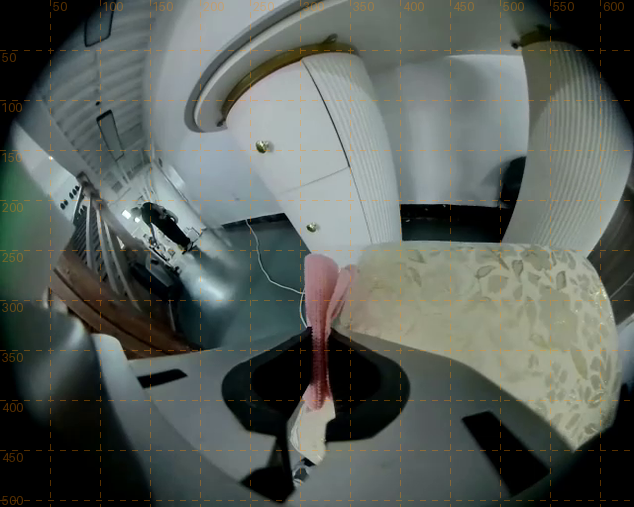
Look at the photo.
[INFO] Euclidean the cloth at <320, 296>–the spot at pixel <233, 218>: 2.295m
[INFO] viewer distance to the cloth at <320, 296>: 0.102m
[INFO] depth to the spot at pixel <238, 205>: 1.605m
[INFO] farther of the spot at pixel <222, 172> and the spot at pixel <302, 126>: the spot at pixel <222, 172>
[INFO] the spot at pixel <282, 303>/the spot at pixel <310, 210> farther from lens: the spot at pixel <282, 303>
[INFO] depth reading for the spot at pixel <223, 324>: 0.843m
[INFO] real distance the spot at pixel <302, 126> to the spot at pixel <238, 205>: 1.702m
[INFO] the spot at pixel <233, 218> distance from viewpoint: 1.954m
